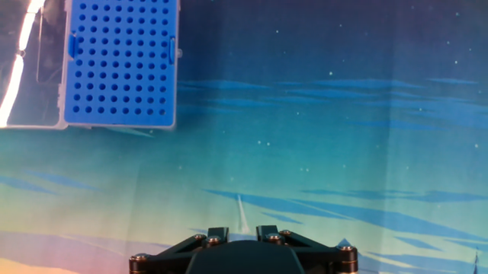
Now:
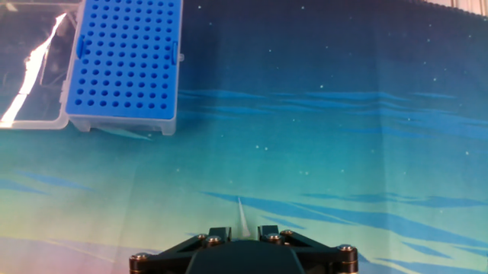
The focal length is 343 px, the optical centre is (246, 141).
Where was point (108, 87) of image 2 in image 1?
[105, 92]
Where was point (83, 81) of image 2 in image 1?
[79, 85]
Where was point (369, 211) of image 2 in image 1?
[366, 207]
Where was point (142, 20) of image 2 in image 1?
[135, 11]
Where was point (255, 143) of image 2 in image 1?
[257, 138]
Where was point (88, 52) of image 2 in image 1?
[81, 51]
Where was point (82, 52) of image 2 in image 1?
[75, 51]
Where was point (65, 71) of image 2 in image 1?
[60, 64]
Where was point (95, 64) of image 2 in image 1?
[89, 65]
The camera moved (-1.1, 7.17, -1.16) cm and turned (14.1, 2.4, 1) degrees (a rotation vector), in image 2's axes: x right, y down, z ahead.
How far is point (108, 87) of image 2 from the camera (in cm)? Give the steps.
Same point in image 1: (105, 92)
Lens distortion: small
Corrected for the turn = (105, 92) rotated by (-14.1, -2.4, -1) degrees = (88, 179)
Parallax in y = 179 - 87 = 92 px
Pixels from centre = 179 - 141 = 38 px
Depth = (focal length × move down - pixels from centre × move ahead) / parallax = (343 × 7.17 - 38 × (-1.16)) / 92 = (2459.31 - (-44.08)) / 92 = 2503.39 / 92 = 27.2 cm
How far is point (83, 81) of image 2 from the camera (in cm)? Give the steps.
Same point in image 1: (79, 85)
Lens distortion: small
Corrected for the turn = (79, 85) rotated by (-14.1, -2.4, -1) degrees = (62, 173)
Parallax in y = 173 - 81 = 92 px
Pixels from centre = 173 - 141 = 32 px
Depth = (focal length × move down - pixels from centre × move ahead) / parallax = (343 × 7.17 - 32 × (-1.16)) / 92 = (2459.31 - (-37.12)) / 92 = 2496.43 / 92 = 27.1 cm
